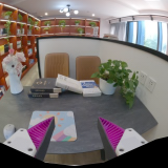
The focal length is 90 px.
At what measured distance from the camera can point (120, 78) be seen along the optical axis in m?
0.608

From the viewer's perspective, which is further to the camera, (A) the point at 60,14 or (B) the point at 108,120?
(A) the point at 60,14

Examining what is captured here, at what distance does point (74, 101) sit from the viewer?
0.634 metres

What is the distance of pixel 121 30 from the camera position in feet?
10.995

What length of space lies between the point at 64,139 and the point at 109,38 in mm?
1387

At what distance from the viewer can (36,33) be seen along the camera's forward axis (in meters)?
3.451

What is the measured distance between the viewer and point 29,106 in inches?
20.74

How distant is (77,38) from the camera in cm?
144.7

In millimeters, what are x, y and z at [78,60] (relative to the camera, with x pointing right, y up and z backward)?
(-77, 330, -1255)

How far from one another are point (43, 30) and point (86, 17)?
2.295m

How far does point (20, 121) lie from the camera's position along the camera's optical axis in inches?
16.00

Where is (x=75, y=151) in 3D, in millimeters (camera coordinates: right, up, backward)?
(-31, -300, -322)

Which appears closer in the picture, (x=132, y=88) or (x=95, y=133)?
(x=95, y=133)

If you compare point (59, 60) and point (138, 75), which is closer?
point (138, 75)

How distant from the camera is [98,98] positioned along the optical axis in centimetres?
69.2

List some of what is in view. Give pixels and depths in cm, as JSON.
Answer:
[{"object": "grey table", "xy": [125, 112], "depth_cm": 56.2}]

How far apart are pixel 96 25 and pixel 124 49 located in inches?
160.98

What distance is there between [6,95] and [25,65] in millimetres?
2760
